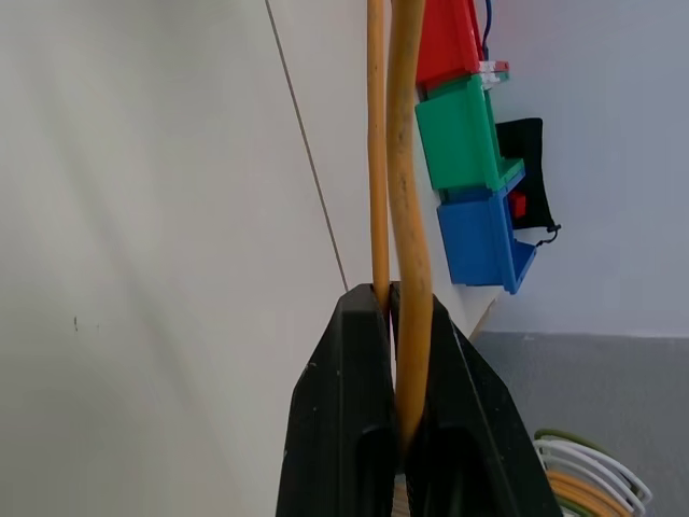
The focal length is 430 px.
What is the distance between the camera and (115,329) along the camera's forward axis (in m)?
0.187

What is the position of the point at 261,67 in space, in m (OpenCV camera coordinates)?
(-0.052, -0.124, 0.274)

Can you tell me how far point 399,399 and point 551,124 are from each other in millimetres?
621

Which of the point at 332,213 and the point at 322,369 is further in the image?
the point at 332,213

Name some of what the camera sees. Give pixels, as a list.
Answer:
- wire (402, 162)

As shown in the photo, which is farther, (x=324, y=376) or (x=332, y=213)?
(x=332, y=213)

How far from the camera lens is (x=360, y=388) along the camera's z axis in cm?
6.1

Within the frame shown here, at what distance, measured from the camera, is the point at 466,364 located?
6.6 cm

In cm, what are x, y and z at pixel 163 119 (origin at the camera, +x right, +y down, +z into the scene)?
(-9.0, -7.0, 21.2)

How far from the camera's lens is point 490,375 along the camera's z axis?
66mm

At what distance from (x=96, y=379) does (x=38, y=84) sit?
12.3 cm

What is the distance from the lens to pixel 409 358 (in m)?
0.061

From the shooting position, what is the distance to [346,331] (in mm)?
72

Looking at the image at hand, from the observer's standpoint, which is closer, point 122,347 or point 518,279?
point 122,347

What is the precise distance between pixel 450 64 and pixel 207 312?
0.366 m

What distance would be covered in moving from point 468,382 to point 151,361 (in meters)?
0.177

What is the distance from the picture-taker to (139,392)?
7.62 inches

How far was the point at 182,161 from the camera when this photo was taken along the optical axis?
0.220m
